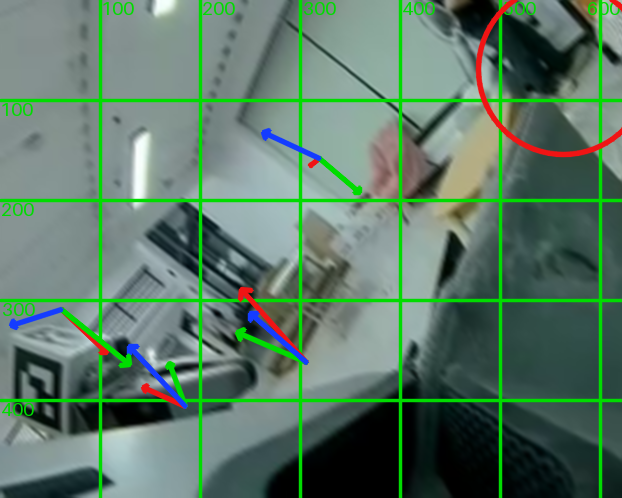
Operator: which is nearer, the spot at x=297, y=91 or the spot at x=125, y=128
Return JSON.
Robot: {"value": "spot at x=125, y=128"}
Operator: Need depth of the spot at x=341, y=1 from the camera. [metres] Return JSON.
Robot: {"value_m": 3.12}
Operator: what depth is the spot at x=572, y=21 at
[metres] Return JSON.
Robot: {"value_m": 1.99}
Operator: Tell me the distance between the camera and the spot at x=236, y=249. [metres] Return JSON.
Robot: {"value_m": 6.89}
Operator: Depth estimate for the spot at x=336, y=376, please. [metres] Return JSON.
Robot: {"value_m": 2.89}
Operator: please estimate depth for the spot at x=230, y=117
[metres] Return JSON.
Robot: {"value_m": 4.80}
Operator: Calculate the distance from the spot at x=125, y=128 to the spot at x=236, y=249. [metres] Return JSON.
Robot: {"value_m": 3.79}
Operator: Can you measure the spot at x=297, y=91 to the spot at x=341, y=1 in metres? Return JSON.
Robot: {"value_m": 1.28}
